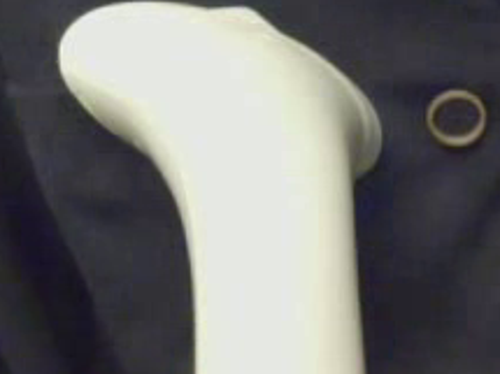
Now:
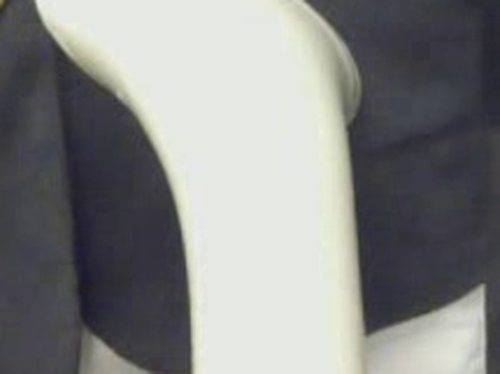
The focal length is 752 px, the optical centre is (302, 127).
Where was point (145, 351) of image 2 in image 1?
out of view
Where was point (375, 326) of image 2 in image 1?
out of view
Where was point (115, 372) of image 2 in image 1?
out of view
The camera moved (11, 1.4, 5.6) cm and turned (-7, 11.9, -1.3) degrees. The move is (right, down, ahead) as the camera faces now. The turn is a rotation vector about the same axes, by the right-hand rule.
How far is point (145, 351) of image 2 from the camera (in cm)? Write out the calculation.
Match in image 1: out of view, so can't triangulate
Depth: about 28.9 cm
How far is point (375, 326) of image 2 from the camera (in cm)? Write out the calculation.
Match in image 1: out of view, so can't triangulate
Depth: about 31.1 cm
